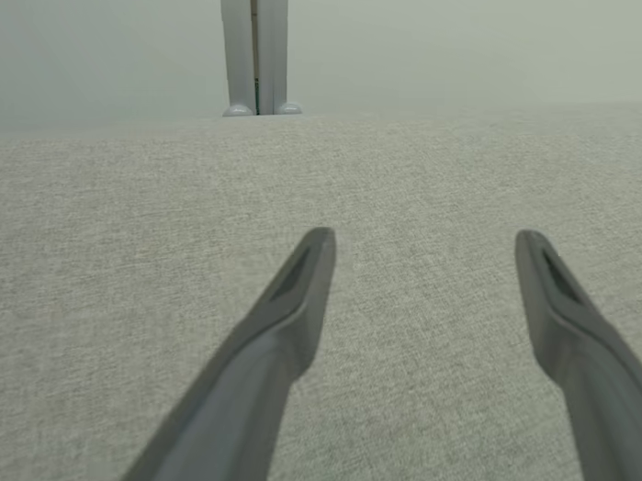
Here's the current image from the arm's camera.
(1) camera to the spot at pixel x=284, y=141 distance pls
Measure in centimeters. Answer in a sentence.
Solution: The camera is separated from the spot at pixel x=284, y=141 by 30.2cm.
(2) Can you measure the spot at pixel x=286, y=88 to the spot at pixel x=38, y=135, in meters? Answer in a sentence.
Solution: The spot at pixel x=286, y=88 and the spot at pixel x=38, y=135 are 0.377m apart.
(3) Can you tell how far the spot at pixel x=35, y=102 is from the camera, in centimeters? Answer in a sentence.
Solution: The distance between the lens and the spot at pixel x=35, y=102 is 56.2cm.
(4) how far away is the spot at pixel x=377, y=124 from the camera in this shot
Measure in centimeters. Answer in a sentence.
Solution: The camera is separated from the spot at pixel x=377, y=124 by 34.1cm.
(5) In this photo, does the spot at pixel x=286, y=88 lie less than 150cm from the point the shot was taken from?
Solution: Yes.
